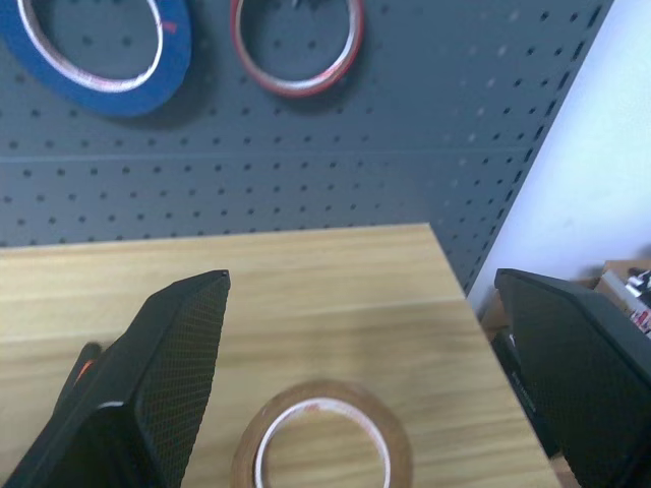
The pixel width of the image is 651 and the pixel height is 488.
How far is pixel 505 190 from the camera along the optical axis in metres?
0.407

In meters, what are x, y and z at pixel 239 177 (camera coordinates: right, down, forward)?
(-0.067, -0.055, 0.334)

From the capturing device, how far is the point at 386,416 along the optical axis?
0.267m

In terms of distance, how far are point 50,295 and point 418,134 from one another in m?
0.329

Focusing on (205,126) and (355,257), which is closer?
(205,126)

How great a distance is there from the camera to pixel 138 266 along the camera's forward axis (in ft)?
1.143

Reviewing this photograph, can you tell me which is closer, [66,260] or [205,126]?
[205,126]

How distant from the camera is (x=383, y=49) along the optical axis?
0.278 m

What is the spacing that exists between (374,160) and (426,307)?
0.135 meters

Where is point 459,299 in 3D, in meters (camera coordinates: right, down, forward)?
(0.123, 0.049, 0.355)

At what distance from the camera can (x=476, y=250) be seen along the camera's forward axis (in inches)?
18.29

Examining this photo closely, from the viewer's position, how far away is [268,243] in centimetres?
38.5

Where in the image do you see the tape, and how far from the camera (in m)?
(323, 442), 0.255 m

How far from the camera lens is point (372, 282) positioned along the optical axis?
14.18 inches

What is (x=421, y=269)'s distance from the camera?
37.7cm

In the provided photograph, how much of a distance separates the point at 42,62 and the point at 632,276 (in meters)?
0.907

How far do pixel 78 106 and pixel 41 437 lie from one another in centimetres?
28.0

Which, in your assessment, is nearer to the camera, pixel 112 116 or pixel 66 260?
pixel 112 116
